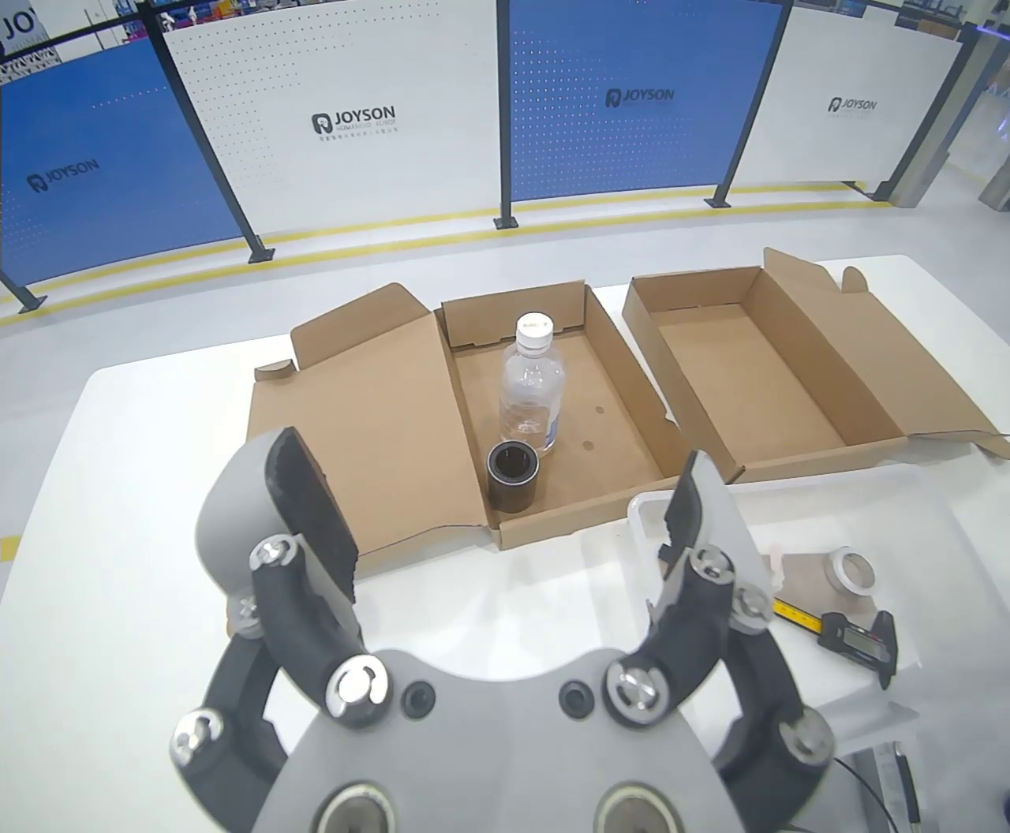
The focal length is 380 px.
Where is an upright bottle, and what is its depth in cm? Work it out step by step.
Pixel: (532, 389)
Opposite edges: (501, 381), (564, 386)
Size in the image = sqrt((564 - 501)^2 + (386 - 381)^2) = 63 px
Real size: about 5.9 cm
Distance from the camera = focal length * real size / size in the image = 380 * 5.9 / 63 = 35.6 cm
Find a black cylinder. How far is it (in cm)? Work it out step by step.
Pixel: (510, 476)
Opposite edges: (488, 477), (537, 477)
Size in the image = 537 - 488 = 49 px
Real size: about 4.7 cm
Distance from the camera = focal length * real size / size in the image = 380 * 4.7 / 49 = 36.4 cm
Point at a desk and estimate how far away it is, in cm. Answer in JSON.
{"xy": [118, 514], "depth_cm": 41.6}
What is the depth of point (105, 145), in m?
1.61
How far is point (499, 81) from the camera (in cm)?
178.9
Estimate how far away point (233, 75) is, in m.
1.55
